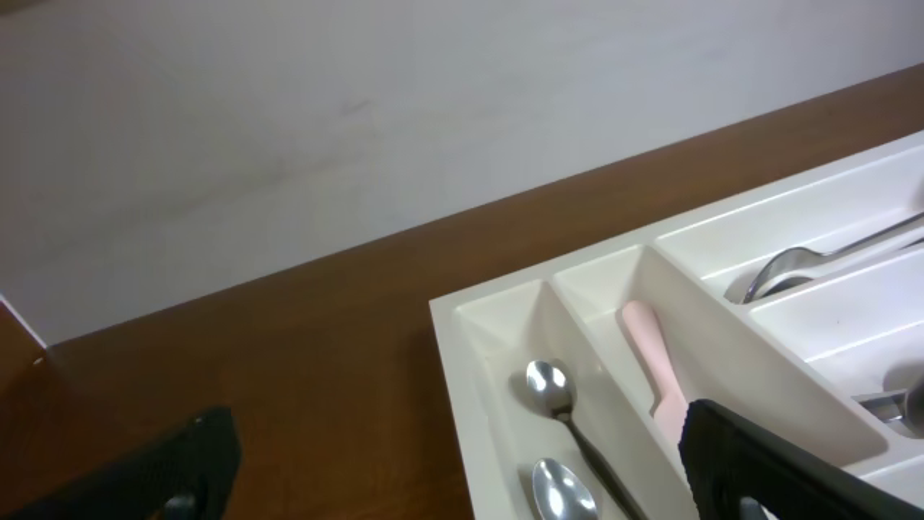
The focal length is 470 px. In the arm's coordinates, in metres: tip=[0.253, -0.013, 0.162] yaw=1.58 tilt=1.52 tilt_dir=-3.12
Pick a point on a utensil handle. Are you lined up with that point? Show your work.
Utensil handle: at (592, 454)
Going straight down, the gripper lands: below the picture
Error right in the picture ≈ 0.031 m
Error up in the picture ≈ 0.117 m
Picture right, in the arm's axes = (cos(yaw), sin(yaw)) = (cos(1.58), sin(1.58)) = (-0.009, 1.000)
Picture up, in the arm's axes = (-sin(yaw), cos(yaw)) = (-1.000, -0.009)
Move = error right × picture right + error up × picture up = 0.031 × (-0.009, 1.000) + 0.117 × (-1.000, -0.009) = (-0.117, 0.030) m
Target = tip + move = (0.253, -0.013) + (-0.117, 0.030) = (0.136, 0.017) m
Distance to move = √((-0.117)² + 0.030²) = 0.121 m
Lined up (within 0.02 m)? 0.121 ≥ 0.02, so no
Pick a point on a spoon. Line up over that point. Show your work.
Spoon: at (563, 496)
Going straight down, the gripper lands: below the picture
Error right in the picture ≈ 0.011 m
Error up in the picture ≈ 0.083 m
Picture right, in the arm's axes = (cos(yaw), sin(yaw)) = (cos(1.58), sin(1.58)) = (-0.009, 1.000)
Picture up, in the arm's axes = (-sin(yaw), cos(yaw)) = (-1.000, -0.009)
Move = error right × picture right + error up × picture up = 0.011 × (-0.009, 1.000) + 0.083 × (-1.000, -0.009) = (-0.083, 0.010) m
Target = tip + move = (0.253, -0.013) + (-0.083, 0.010) = (0.170, -0.003) m
Distance to move = √((-0.083)² + 0.010²) = 0.084 m
Lined up already (within 0.02 m)? 0.084 ≥ 0.02, so no
